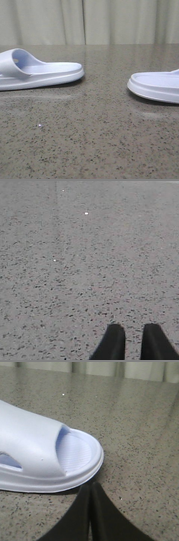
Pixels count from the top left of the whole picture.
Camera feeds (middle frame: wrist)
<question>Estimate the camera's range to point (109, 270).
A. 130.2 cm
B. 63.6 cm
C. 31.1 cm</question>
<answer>C</answer>
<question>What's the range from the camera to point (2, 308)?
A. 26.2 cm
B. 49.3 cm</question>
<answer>A</answer>
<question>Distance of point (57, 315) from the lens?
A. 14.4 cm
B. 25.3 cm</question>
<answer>B</answer>
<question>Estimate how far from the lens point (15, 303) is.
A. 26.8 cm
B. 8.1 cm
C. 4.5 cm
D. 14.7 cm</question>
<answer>A</answer>
